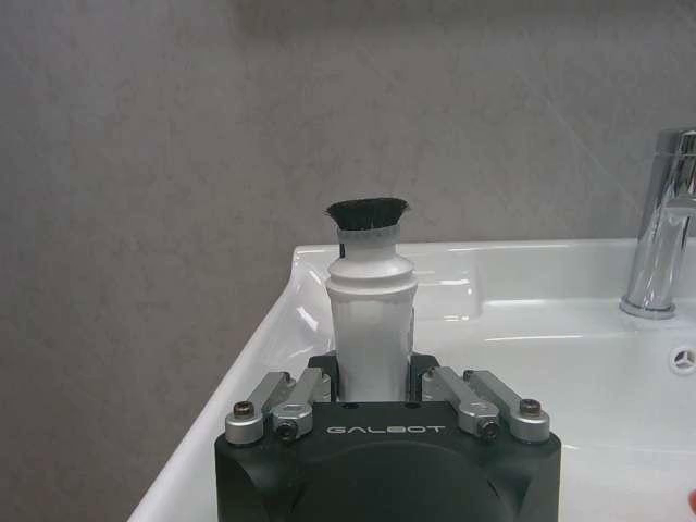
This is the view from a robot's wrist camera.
Looking at this photo, what's the depth of the spot at 654,41? A rough figure will do. Answer in a sentence.
The spot at 654,41 is at a depth of 0.46 m.
Looking at this photo, what's the depth of the spot at 188,412? A rough figure will do. Answer in a sentence.
The spot at 188,412 is at a depth of 0.60 m.
Looking at this photo, what's the depth of the spot at 152,81? A rough figure will do. Answer in a sentence.
The spot at 152,81 is at a depth of 0.49 m.
Looking at this photo, what's the depth of the spot at 11,106? A rough figure will do. Answer in a sentence.
The spot at 11,106 is at a depth of 0.51 m.
Looking at this photo, what's the depth of the spot at 13,81? A rough figure will do. Answer in a sentence.
The spot at 13,81 is at a depth of 0.50 m.
Looking at this photo, what's the depth of the spot at 639,91? A rough figure will do. Answer in a sentence.
The spot at 639,91 is at a depth of 0.47 m.
Depth estimate for the spot at 14,265, please. A rough figure will do. Answer in a sentence.
The distance between the lens and the spot at 14,265 is 0.56 m.
The spot at 13,81 from the spot at 654,41, distance? A rough figure will do. Answer in a sentence.
The distance of the spot at 13,81 from the spot at 654,41 is about 0.73 m.
